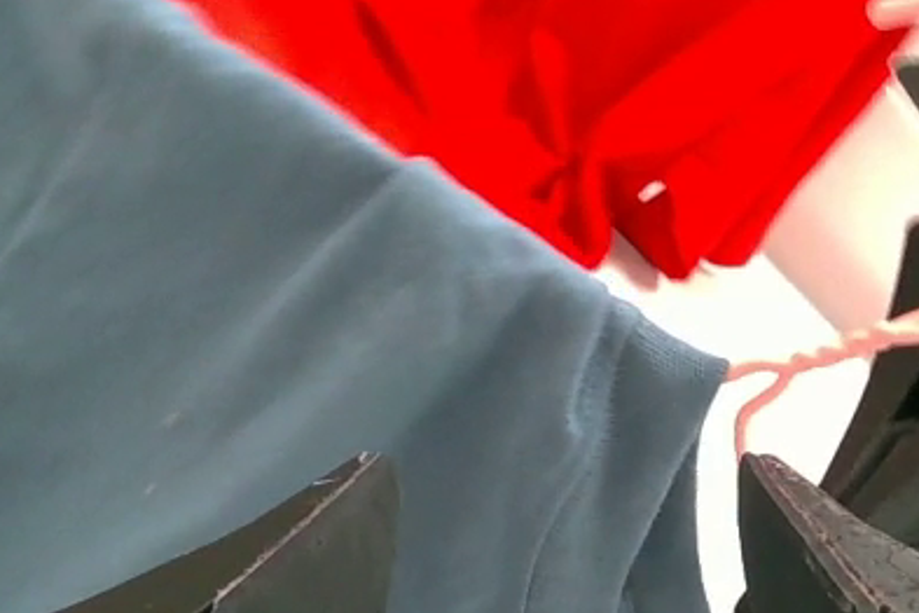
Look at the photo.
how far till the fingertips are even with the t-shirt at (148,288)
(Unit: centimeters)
6.8 cm

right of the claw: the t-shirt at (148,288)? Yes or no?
No

